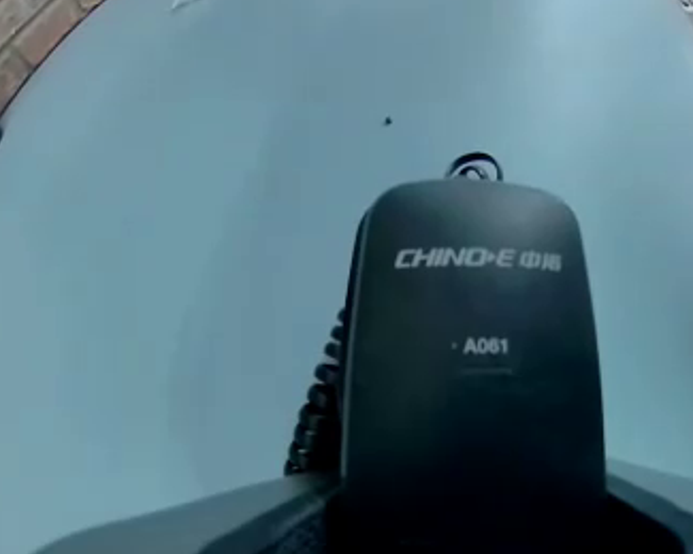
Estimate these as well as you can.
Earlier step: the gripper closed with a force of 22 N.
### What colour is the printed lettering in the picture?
Light grey or white

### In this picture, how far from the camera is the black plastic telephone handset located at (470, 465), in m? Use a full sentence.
From the lens, the black plastic telephone handset located at (470, 465) is about 0.067m away.

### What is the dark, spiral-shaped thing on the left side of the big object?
A coiled cord

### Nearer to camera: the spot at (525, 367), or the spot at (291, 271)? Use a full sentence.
Between the spot at (525, 367) and the spot at (291, 271), the lens is nearest to the spot at (525, 367).

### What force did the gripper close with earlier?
The gripper closed with a force of 22 N.

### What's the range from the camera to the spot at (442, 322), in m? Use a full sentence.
The distance between the lens and the spot at (442, 322) is 0.078m.

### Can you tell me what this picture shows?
A black plastic handset marked CHINO-E and A061 is seen up close against a plain pale bluish surface, with a coiled cord beside it and a bit of brick-like pattern in the top left corner.

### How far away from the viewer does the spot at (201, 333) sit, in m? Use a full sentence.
Seen from the camera, the spot at (201, 333) lies at a depth of 0.127m.

